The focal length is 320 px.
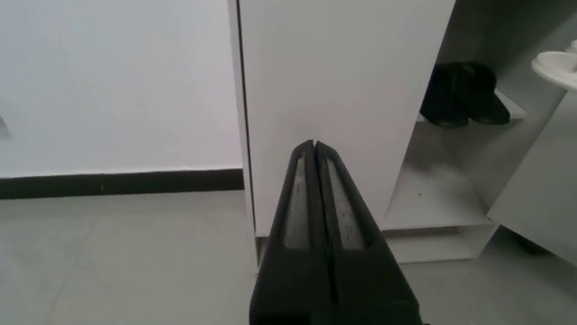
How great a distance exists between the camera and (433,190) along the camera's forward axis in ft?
2.137

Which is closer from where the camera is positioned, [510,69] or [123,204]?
[510,69]

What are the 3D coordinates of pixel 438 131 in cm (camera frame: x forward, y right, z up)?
(77.5, 36.7, 7.4)

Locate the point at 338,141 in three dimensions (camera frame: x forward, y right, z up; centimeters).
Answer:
(43.0, 6.7, 2.8)

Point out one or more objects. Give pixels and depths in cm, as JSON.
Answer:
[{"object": "pale floor", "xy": [105, 259], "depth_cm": 66.1}]

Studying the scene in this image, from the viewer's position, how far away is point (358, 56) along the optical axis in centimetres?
35.7

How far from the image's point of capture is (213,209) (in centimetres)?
75.0

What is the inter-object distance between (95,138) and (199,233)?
1.000 feet

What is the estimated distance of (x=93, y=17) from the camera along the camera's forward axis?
53.9cm

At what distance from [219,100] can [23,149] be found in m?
0.449

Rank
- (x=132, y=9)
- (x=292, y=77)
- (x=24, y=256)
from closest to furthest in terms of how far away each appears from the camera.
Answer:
(x=292, y=77), (x=132, y=9), (x=24, y=256)

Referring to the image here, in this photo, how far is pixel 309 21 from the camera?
0.326 m

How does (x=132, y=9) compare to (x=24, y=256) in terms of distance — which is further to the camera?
(x=24, y=256)

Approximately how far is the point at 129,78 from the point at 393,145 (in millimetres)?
502

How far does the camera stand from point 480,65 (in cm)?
56.2

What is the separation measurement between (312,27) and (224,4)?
11.15 inches

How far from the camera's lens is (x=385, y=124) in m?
0.422

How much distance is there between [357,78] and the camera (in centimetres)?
37.4
